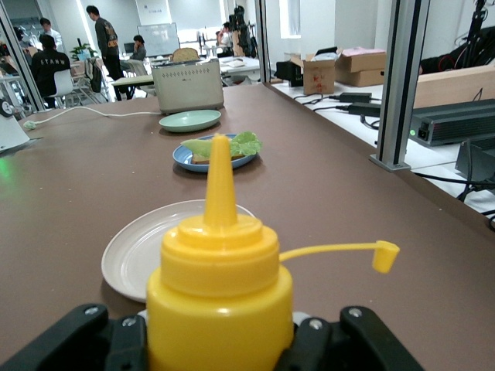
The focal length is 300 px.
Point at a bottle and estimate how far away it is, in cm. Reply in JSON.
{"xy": [219, 301], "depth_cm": 8.4}
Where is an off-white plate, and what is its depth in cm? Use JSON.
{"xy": [131, 255], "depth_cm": 39.0}
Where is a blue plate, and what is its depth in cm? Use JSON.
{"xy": [182, 154], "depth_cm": 67.1}
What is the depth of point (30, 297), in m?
0.349
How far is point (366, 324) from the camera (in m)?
0.099
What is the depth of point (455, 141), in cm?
65.0
